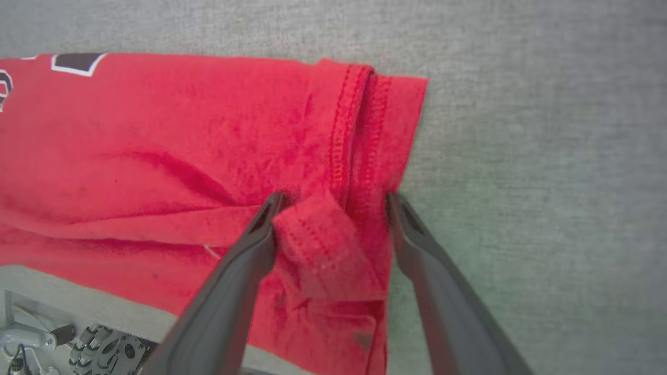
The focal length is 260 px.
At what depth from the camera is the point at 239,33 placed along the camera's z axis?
109mm

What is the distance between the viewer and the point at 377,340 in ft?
0.34

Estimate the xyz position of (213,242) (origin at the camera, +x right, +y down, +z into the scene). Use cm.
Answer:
(-5.3, 2.6, 11.4)

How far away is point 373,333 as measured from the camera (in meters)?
0.10

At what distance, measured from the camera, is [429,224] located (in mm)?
97

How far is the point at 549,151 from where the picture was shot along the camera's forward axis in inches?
3.35

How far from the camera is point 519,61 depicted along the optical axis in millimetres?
85

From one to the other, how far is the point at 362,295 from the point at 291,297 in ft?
0.10

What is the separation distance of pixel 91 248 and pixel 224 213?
0.10 m

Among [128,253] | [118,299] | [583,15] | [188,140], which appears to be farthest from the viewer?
[118,299]

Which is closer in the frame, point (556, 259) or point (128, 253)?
point (556, 259)

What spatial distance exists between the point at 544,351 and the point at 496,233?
5.2 cm

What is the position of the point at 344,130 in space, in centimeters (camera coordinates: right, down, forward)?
(0.4, -1.9, 9.1)

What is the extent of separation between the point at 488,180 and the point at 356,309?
0.234 feet

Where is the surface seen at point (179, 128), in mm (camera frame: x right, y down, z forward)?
(-69, -25, 114)

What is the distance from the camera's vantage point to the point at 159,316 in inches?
6.13

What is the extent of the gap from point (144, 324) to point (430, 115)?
210 millimetres

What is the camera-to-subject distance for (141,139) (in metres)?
0.12

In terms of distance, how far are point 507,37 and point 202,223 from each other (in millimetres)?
140

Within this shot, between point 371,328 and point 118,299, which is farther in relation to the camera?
point 118,299

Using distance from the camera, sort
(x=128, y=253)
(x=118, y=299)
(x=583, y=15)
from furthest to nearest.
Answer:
(x=118, y=299), (x=128, y=253), (x=583, y=15)

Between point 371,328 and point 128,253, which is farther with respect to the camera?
point 128,253

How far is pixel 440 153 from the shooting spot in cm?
9.4
